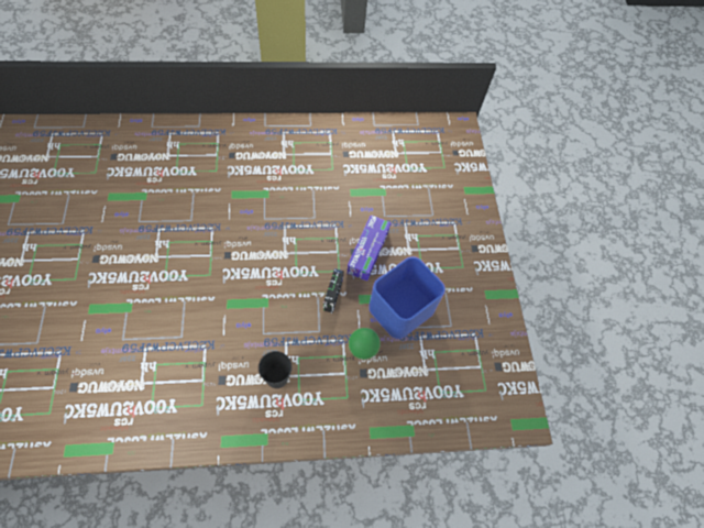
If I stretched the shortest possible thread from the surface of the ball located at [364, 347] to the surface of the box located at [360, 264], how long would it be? 13cm
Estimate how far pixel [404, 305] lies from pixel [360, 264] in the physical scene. 14cm
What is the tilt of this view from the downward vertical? 28°
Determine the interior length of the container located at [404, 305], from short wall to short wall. 12cm
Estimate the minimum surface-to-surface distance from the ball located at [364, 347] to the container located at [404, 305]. 3cm
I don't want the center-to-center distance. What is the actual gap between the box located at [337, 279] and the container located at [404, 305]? 7cm
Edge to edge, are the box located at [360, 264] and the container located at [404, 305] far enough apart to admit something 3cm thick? yes
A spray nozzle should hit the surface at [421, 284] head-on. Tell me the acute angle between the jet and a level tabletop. 1°
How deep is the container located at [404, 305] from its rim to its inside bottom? 10cm
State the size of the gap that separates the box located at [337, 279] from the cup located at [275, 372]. 15cm
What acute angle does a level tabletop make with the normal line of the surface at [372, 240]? 90°
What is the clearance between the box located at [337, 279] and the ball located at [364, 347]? 7cm
